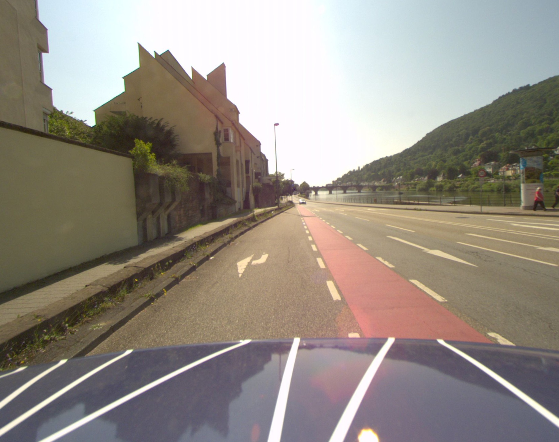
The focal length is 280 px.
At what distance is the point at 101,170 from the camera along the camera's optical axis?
25.3ft

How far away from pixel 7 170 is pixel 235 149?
25.5 metres

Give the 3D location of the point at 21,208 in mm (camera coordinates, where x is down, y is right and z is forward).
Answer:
(-238, -4590, 5325)

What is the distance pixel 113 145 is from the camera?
22.1 m

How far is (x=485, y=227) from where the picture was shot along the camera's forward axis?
12922 millimetres

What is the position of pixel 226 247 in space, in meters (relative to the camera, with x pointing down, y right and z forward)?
(0.88, -1.74, 9.69)

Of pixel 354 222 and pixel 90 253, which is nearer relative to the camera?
pixel 90 253

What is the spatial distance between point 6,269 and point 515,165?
1251 inches

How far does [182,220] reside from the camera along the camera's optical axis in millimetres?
14553

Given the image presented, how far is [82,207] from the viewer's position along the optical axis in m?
6.97

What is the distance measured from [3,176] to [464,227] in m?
15.9

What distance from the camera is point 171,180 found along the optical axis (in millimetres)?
11094

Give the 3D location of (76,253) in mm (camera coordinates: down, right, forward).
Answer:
(719, -4592, 6771)

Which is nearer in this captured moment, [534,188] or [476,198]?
[534,188]

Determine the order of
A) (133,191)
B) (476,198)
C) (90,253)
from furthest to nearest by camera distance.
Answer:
(476,198) > (133,191) > (90,253)

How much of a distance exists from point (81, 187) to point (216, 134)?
1934 cm

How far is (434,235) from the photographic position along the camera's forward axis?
11.0m

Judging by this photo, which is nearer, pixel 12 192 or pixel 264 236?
pixel 12 192

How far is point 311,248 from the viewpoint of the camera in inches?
363

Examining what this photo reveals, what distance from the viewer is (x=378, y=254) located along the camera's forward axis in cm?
788

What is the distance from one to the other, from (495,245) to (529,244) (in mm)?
1110

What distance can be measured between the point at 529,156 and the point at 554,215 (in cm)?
480

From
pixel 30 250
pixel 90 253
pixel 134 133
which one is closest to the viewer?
pixel 30 250
